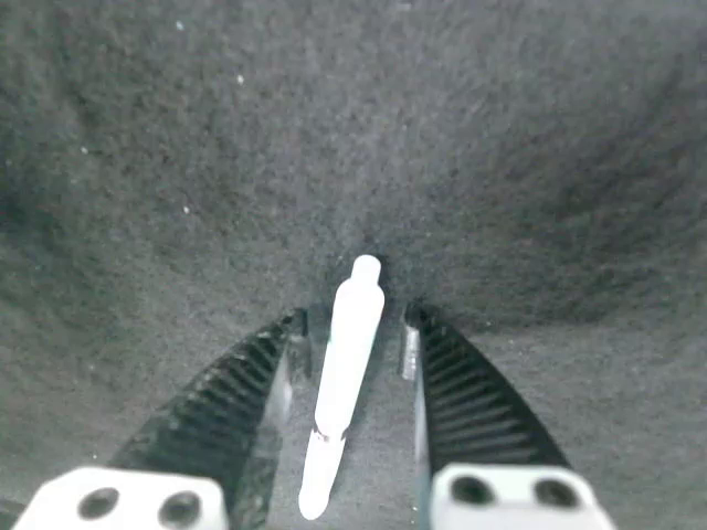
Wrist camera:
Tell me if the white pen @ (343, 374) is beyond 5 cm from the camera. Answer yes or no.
yes

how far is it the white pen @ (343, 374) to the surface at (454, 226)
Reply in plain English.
From the white pen @ (343, 374) to the surface at (454, 226) it is 5 cm.

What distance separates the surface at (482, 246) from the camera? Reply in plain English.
The camera is separated from the surface at (482, 246) by 11 cm.

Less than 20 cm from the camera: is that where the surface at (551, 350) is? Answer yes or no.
yes

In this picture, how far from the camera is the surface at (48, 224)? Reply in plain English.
Along the camera's viewing axis, the surface at (48, 224) is 12 cm out.

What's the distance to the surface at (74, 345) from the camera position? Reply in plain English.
The z-distance from the camera to the surface at (74, 345) is 15 cm.

